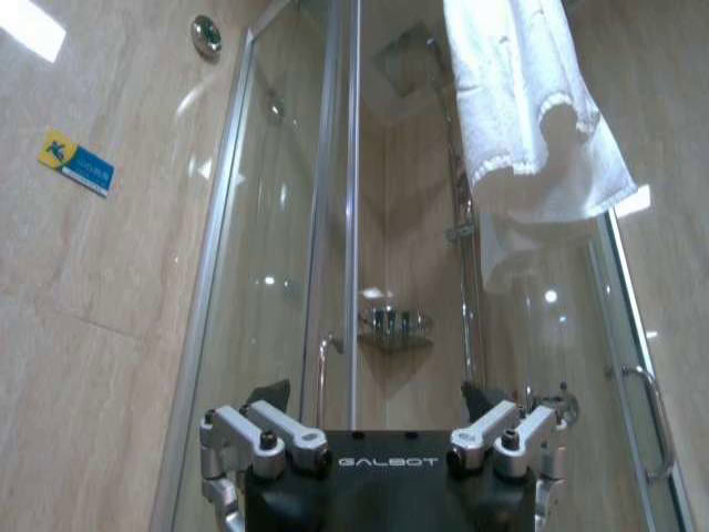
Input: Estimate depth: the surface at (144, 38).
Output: 91.3 centimetres
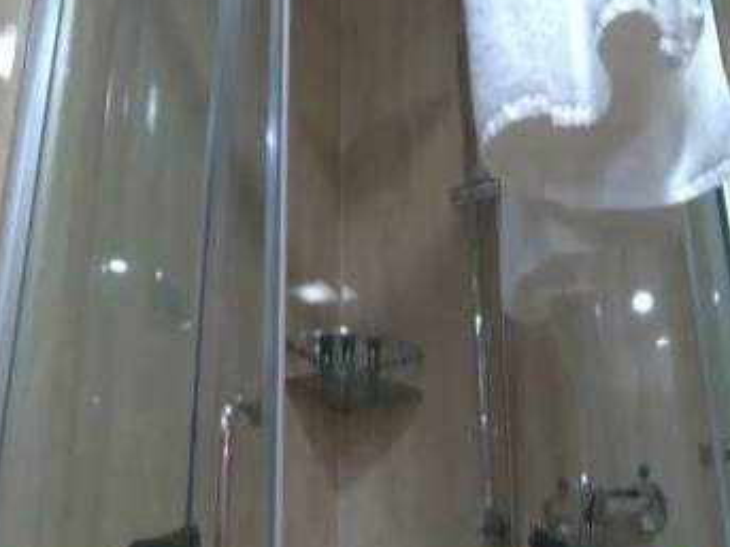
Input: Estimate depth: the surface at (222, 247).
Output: 77.3 centimetres
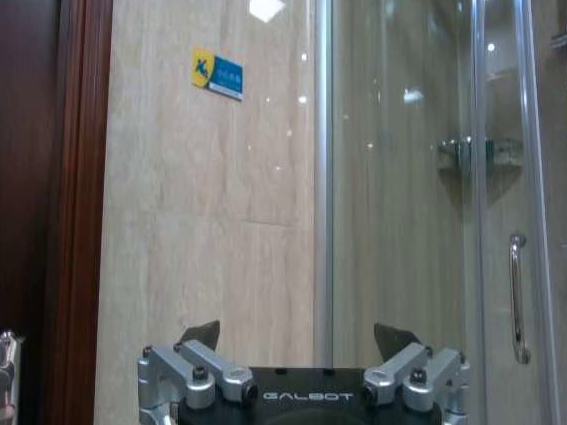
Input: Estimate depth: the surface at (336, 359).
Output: 77.4 centimetres
